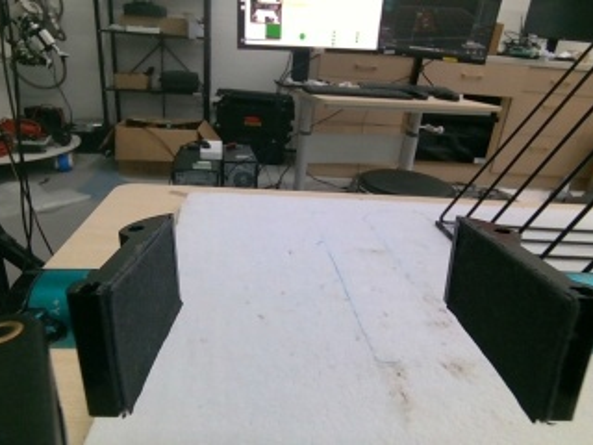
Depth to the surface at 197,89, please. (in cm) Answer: Approximately 287.7 cm
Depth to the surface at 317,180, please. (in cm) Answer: Approximately 263.3 cm
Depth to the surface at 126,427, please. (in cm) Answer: Approximately 17.0 cm
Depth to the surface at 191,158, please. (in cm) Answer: Approximately 160.4 cm
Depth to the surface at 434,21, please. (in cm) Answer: Approximately 182.4 cm
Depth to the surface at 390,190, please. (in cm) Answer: Approximately 126.3 cm
